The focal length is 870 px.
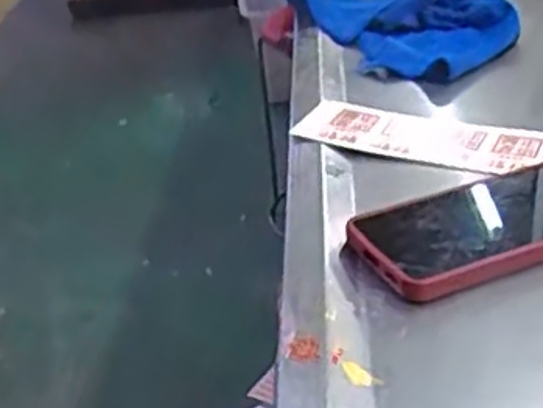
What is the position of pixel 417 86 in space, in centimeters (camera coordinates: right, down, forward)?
(12.4, -9.9, 74.1)

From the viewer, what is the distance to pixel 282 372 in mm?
411

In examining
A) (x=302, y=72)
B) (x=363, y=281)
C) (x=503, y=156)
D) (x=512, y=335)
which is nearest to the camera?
(x=512, y=335)

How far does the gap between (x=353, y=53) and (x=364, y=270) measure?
363 millimetres

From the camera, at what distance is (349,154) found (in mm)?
617

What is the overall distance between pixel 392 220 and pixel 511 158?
0.133 m

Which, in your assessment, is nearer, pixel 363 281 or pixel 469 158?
pixel 363 281

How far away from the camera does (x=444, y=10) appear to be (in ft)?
2.701

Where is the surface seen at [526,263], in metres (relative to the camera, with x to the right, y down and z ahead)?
(0.142, 0.033, 0.479)

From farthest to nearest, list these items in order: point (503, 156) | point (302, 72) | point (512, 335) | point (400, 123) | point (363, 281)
1. point (302, 72)
2. point (400, 123)
3. point (503, 156)
4. point (363, 281)
5. point (512, 335)

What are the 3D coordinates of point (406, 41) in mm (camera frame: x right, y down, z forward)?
(122, -145, 791)

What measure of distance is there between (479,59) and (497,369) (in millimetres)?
412

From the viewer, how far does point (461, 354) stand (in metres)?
0.428

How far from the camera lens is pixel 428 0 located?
0.836m

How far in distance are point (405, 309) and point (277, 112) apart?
1.809 meters

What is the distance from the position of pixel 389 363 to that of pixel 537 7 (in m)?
0.714

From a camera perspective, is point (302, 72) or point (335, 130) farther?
point (302, 72)

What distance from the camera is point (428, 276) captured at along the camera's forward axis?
458 millimetres

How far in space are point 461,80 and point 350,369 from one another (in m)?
0.395

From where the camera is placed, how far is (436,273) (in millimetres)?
463

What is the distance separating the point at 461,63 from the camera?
76.2 centimetres

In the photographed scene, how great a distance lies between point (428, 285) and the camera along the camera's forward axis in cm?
45.4

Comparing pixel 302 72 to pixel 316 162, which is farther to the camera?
pixel 302 72
